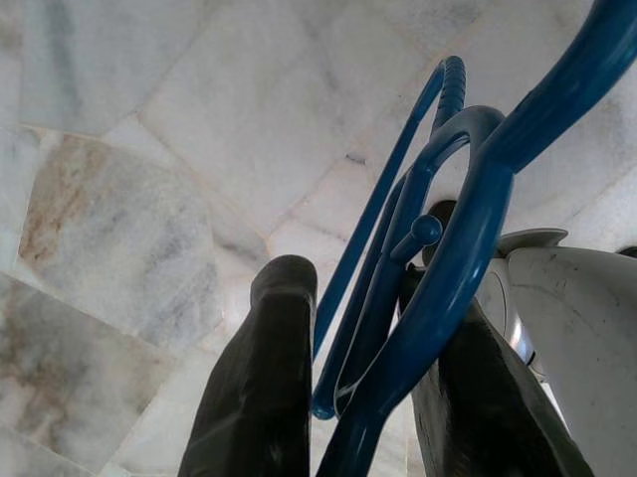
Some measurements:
**Question:** What's the depth of the marble floor at pixel x=129, y=199 in this frame?
**Answer:** 28.6 inches

**Question:** Give me the depth of point x=88, y=351.
**Answer:** 30.9 inches

**Question:** As seen in the photo, which lies farther from the camera: point x=34, y=420 or point x=275, y=19?
**Answer:** Point x=34, y=420

**Question:** Depth estimate for point x=1, y=87, please.
**Answer:** 29.3 inches

**Question:** Give me the range from the camera to point x=315, y=285.
**Answer:** 3.5 inches

